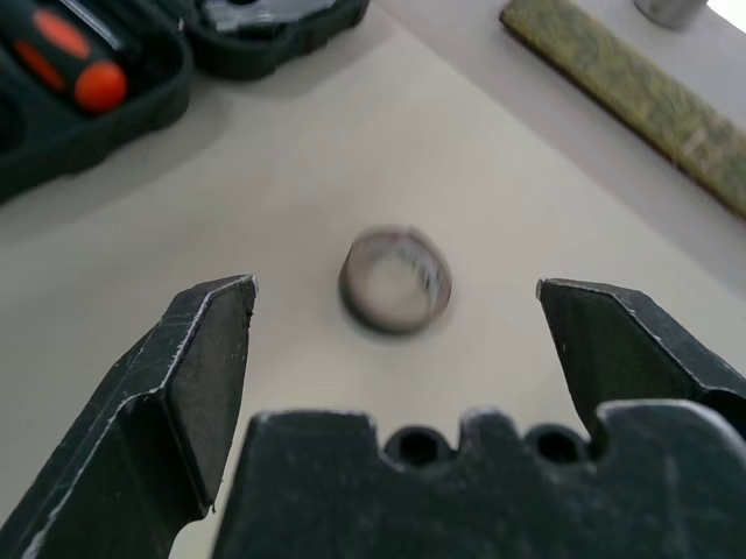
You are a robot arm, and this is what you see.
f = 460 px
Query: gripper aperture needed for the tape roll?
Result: 5.3 cm
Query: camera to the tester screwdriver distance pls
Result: 20.1 cm
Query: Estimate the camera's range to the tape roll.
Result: 22.8 cm
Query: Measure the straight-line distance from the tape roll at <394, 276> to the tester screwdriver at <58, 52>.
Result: 18.1 cm
